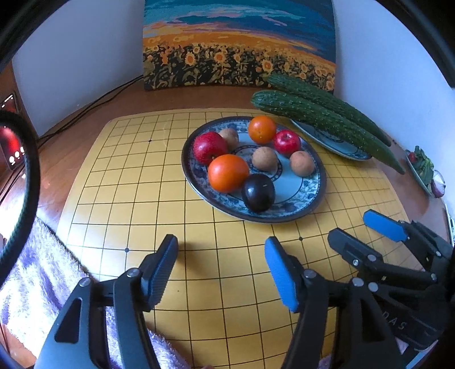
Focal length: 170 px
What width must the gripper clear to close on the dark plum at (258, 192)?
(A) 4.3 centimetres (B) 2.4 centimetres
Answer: (B)
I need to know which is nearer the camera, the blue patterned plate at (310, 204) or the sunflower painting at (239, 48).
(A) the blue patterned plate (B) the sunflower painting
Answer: (A)
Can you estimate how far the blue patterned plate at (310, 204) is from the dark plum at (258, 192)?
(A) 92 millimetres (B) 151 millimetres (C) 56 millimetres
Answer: (C)
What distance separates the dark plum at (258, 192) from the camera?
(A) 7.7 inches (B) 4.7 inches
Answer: (B)
